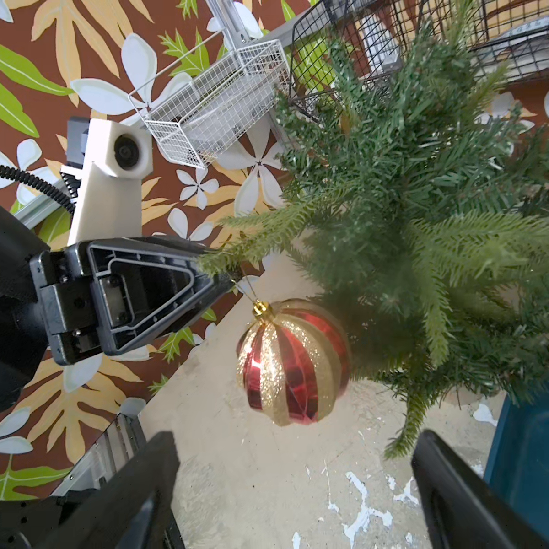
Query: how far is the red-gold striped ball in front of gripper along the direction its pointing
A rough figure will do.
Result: 7 cm
